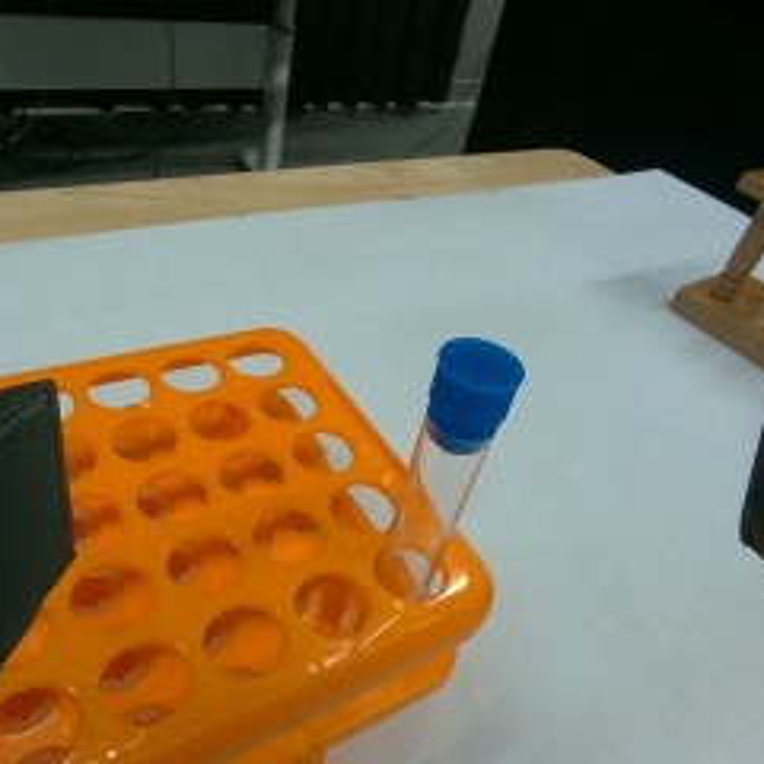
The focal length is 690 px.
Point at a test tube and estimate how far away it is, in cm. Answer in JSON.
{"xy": [479, 374], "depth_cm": 12.9}
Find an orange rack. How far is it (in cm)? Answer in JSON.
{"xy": [221, 644], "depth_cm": 15.5}
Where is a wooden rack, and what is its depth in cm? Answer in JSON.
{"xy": [717, 300], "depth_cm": 39.2}
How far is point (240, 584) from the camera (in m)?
0.162
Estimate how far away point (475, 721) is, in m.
0.195
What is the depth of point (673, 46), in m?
1.112
